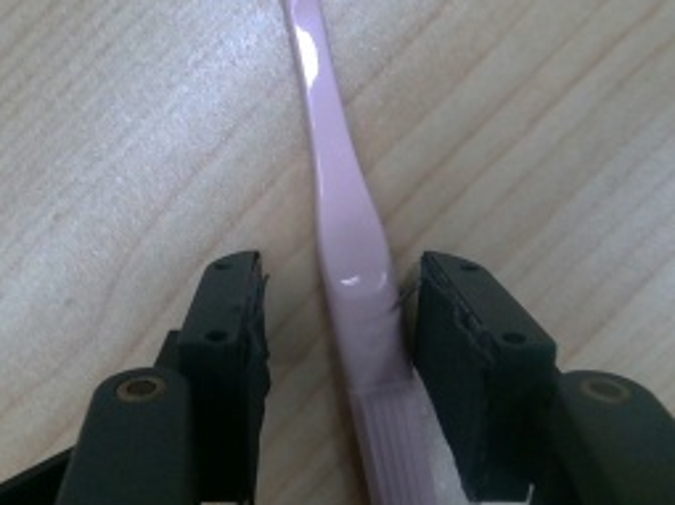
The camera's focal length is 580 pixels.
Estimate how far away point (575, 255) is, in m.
0.11
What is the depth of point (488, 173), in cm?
10.9
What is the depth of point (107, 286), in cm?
11.1
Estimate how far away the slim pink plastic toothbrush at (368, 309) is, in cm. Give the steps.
Actual size: about 1.2 cm
Edge pixels: (332, 317), (396, 303)
Size in pixels = sqrt((396 - 332)^2 + (317 - 303)^2) = 66 px
Distance from the camera = focal length * actual size / size in pixels = 580 * 1.2 / 66 = 10.5 cm
